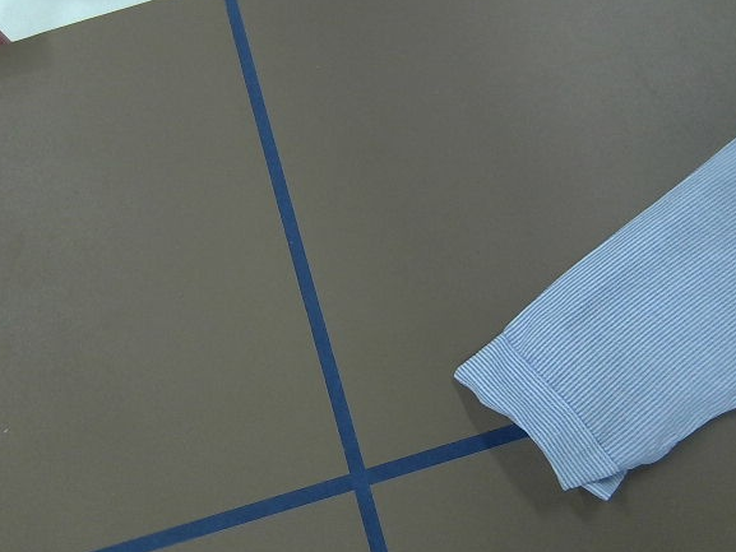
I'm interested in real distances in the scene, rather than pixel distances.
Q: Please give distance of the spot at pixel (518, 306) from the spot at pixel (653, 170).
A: 13.9 cm
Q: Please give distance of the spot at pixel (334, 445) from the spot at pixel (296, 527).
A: 5.3 cm
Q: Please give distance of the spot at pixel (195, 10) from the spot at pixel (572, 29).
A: 29.3 cm
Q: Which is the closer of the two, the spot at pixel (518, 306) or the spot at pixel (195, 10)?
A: The spot at pixel (518, 306)
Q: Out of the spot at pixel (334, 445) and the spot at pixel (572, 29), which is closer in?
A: The spot at pixel (334, 445)
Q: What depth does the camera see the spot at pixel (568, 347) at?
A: 37.6 cm
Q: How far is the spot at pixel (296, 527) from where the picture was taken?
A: 36.5 cm
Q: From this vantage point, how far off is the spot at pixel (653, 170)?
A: 41.4 cm
